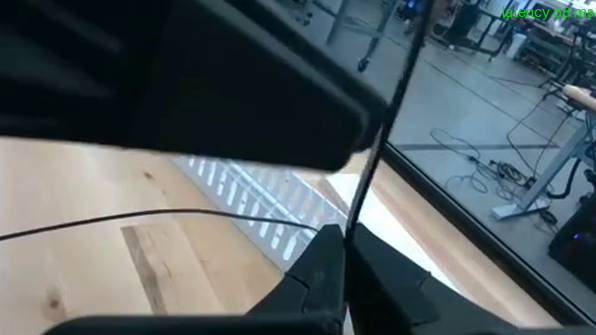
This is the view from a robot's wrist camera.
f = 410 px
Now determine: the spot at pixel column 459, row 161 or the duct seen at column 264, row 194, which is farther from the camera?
the spot at pixel column 459, row 161
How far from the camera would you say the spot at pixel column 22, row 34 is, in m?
0.06 metres
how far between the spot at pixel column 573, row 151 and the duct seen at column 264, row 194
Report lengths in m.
2.65 metres
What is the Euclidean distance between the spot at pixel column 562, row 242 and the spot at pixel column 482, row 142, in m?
1.31 metres
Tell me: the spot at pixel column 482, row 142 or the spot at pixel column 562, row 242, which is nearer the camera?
the spot at pixel column 562, row 242
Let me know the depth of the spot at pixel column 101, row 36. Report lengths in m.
0.07 metres
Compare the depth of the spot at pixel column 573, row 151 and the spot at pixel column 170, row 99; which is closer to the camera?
the spot at pixel column 170, row 99
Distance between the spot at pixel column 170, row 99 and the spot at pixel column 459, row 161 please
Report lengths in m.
3.12 metres
